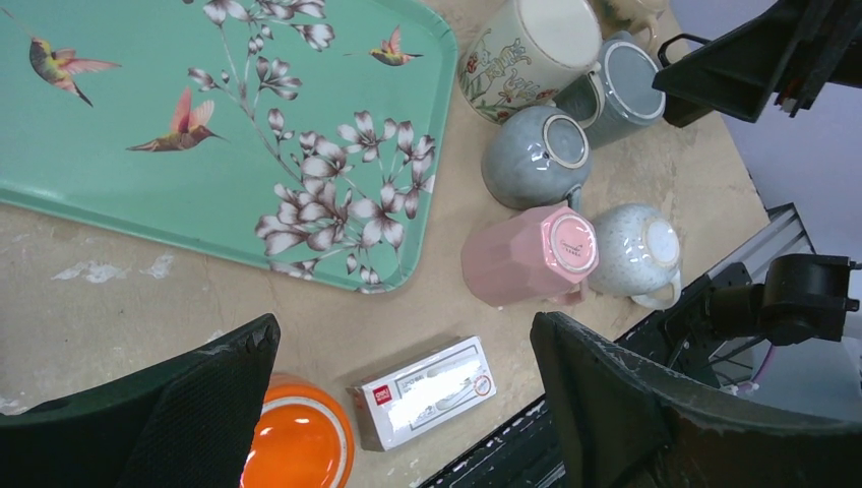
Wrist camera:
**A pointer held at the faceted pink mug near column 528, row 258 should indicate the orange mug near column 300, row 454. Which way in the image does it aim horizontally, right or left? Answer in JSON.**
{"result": "left"}

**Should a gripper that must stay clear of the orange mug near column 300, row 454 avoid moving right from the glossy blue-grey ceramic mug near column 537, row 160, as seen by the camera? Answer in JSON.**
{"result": "no"}

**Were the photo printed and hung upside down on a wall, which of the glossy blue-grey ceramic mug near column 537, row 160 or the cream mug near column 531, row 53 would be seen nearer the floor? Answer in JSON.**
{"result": "the cream mug"}

